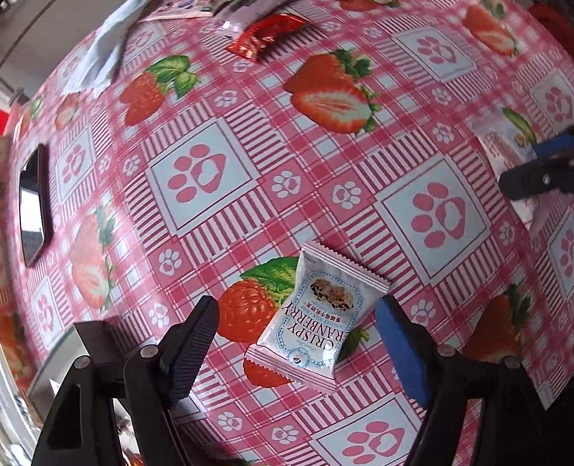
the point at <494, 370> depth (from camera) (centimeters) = 5.1
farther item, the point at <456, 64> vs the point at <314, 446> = point at <456, 64>
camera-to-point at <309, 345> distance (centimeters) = 12.6
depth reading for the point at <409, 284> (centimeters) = 12.9
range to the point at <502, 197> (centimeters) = 12.7
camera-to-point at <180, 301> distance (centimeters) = 14.3
